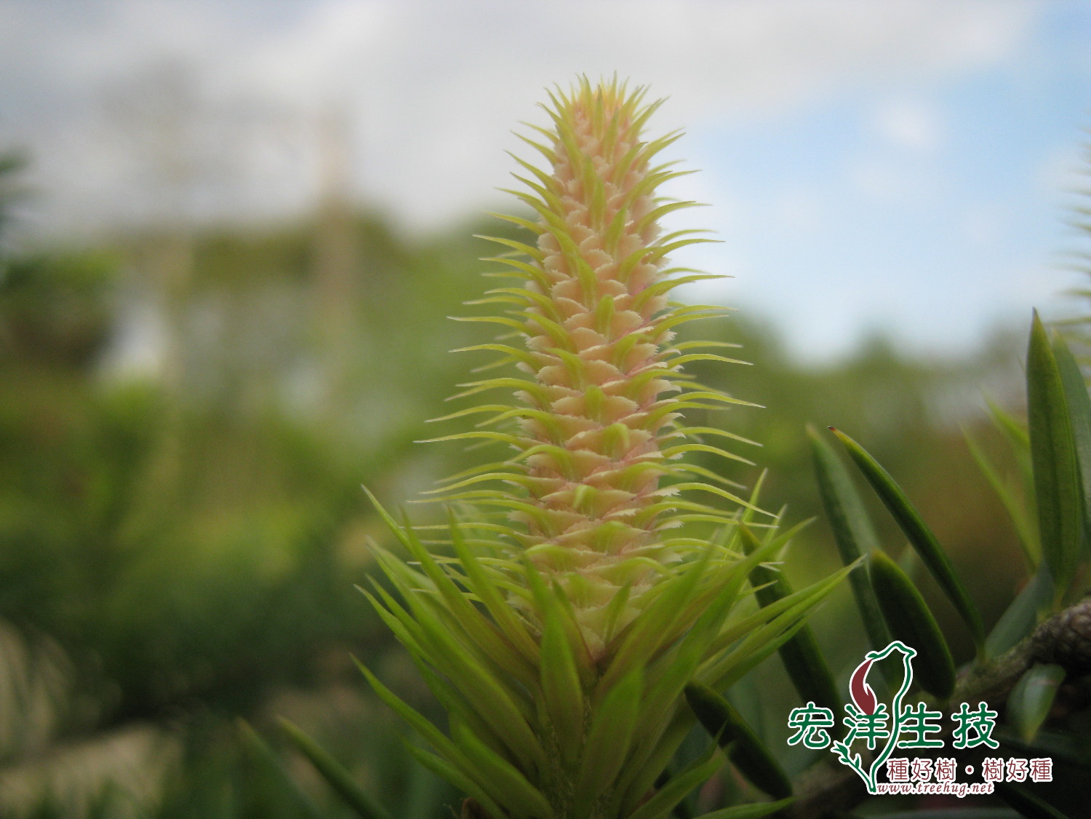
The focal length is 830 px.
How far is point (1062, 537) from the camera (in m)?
0.075
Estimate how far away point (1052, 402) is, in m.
0.072
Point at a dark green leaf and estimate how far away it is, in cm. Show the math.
Location: (849, 533)
Opposite edges: (809, 426), (884, 666)
Span in pixels = √((884 − 809)² + (666 − 426)²) = 251 px
Actual span ≈ 2.5 cm
Distance = focal length × actual span / span in pixels = 830 × 2.5 / 251 = 8.3 cm
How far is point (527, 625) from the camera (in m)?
0.070
